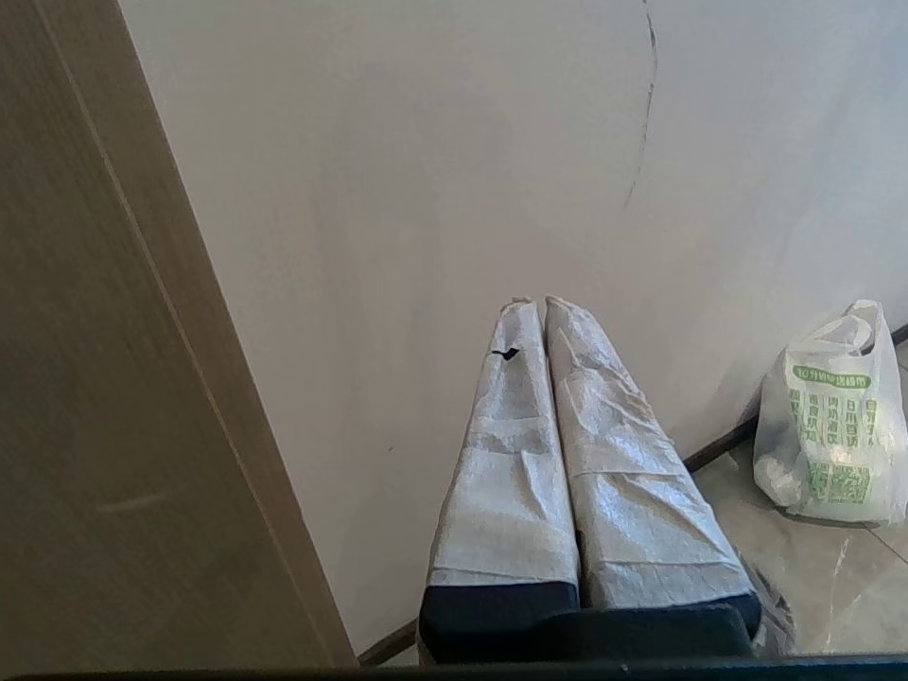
Q1. the wooden panel at [24, 377] vs the trash bag at [836, 427], which is further away
A1. trash bag

Q2. How far do you reckon the wooden panel at [24, 377] is from the trash bag at [836, 427], in cm? Digits only.
A2. 105.6

Q3. How much length does the trash bag at [836, 427] have, in cm? Digits only.
A3. 33.3

